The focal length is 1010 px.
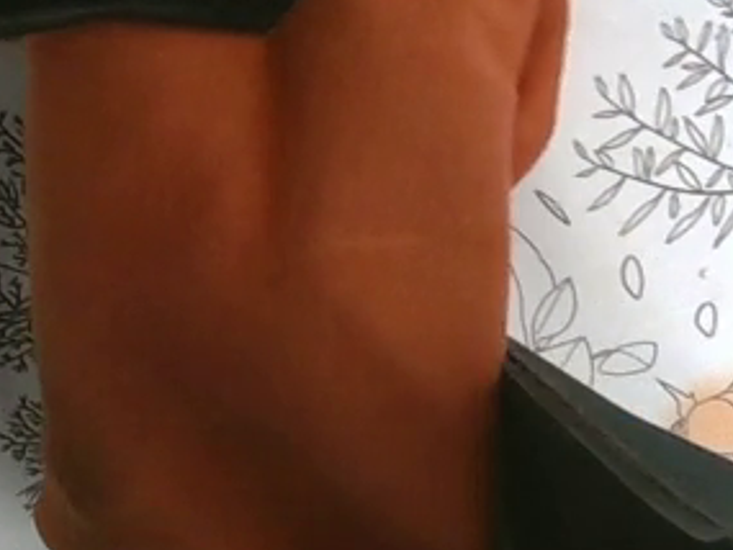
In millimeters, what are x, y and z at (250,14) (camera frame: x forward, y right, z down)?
(117, -14, -31)

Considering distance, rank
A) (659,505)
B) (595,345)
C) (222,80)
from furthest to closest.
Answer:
1. (595,345)
2. (222,80)
3. (659,505)

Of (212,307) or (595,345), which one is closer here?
(212,307)

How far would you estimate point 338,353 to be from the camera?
0.122 m

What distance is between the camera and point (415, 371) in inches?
4.94

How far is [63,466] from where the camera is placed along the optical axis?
0.128 meters

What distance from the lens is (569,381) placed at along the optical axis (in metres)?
0.126

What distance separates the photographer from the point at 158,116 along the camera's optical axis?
0.120 m

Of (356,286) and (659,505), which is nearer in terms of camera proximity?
(659,505)

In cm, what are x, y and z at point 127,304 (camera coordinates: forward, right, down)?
(12.2, -3.0, 0.4)

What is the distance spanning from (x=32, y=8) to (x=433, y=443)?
0.229 feet

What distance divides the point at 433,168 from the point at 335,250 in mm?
16

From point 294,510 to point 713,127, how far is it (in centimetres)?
9.2

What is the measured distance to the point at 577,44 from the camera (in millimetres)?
159

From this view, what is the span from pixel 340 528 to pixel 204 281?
34 millimetres

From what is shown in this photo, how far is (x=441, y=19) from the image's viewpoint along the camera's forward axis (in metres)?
0.128

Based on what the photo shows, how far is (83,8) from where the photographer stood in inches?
3.89

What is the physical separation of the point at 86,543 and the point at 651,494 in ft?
0.242

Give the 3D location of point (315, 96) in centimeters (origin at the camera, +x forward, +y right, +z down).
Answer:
(12.3, -0.6, -2.2)

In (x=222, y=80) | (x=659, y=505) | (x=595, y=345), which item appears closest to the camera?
(x=659, y=505)

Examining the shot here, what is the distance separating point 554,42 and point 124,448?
82 mm

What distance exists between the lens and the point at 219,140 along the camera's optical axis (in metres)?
0.122

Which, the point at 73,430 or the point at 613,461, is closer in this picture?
the point at 613,461
